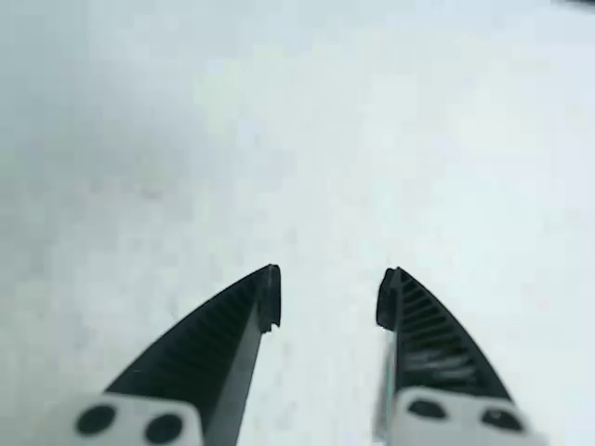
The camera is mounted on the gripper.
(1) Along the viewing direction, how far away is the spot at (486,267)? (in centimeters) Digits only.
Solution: 31.5
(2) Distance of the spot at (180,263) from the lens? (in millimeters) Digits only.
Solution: 286
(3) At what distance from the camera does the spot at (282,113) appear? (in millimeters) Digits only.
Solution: 318
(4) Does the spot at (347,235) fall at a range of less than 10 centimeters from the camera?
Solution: No.
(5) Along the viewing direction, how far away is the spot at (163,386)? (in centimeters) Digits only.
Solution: 8.5
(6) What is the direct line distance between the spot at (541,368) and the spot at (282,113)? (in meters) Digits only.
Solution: 0.268
